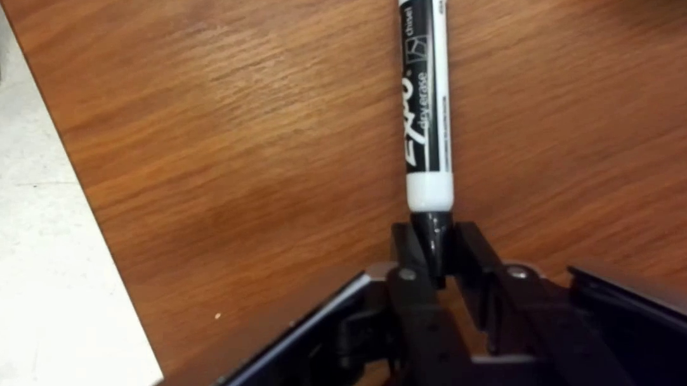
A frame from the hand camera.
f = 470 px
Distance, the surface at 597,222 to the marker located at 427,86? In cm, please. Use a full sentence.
The vector from the surface at 597,222 to the marker located at 427,86 has a length of 9.1 cm.
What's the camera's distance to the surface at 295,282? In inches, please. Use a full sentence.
In this image, the depth of the surface at 295,282 is roughly 7.8 in.
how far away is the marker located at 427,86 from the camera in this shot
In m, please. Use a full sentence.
Relative to the camera, the marker located at 427,86 sits at a depth of 0.162 m.
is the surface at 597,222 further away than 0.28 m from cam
No
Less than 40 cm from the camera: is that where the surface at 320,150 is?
Yes
